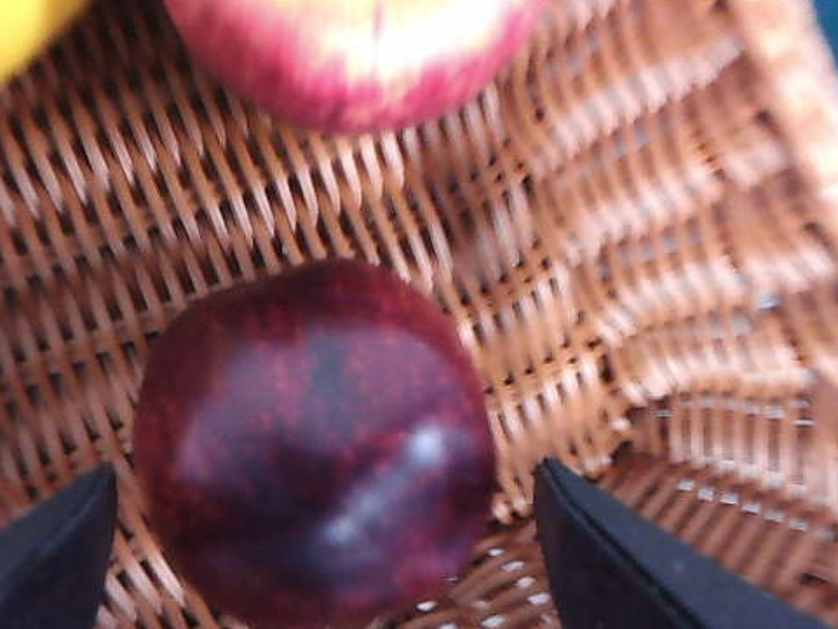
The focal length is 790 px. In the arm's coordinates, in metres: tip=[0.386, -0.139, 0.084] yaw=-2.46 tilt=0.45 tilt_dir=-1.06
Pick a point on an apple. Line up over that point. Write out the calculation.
Apple: pixel (312, 443)
Where the gripper would land: (334, 485)
Gap right in the picture ≈ -0.004 m
Gap up in the picture ≈ 0.007 m
Picture right, in the arm's axes = (cos(yaw), sin(yaw)) = (cos(-2.46), sin(-2.46)) = (-0.777, -0.630)
Picture up, in the arm's axes = (-sin(yaw), cos(yaw)) = (0.630, -0.777)
Move = gap right * picture right + gap up * picture up = -0.004 * (-0.777, -0.630) + 0.007 * (0.630, -0.777) = (0.008, -0.003) m
Goal = tip + move = (0.386, -0.139) + (0.008, -0.003) = (0.394, -0.142) m
Distance to move = sqrt(0.008^2 + (-0.003)^2) = 0.009 m
Lined up before moving (within 0.02 m)? 0.009 < 0.02, so yes
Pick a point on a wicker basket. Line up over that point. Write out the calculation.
Wicker basket: pixel (638, 223)
Where the gripper would land: (334, 485)
Gap right in the picture ≈ 0.065 m
Gap up in the picture ≈ 0.047 m
Picture right, in the arm's axes = (cos(yaw), sin(yaw)) = (cos(-2.46), sin(-2.46)) = (-0.777, -0.630)
Picture up, in the arm's axes = (-sin(yaw), cos(yaw)) = (0.630, -0.777)
Move = gap right * picture right + gap up * picture up = 0.065 * (-0.777, -0.630) + 0.047 * (0.630, -0.777) = (-0.021, -0.077) m
Goal = tip + move = (0.386, -0.139) + (-0.021, -0.077) = (0.365, -0.216) m
Distance to move = sqrt((-0.021)^2 + (-0.077)^2) = 0.080 m
Lined up before moving (within 0.02 m)? 0.080 >= 0.02, so no
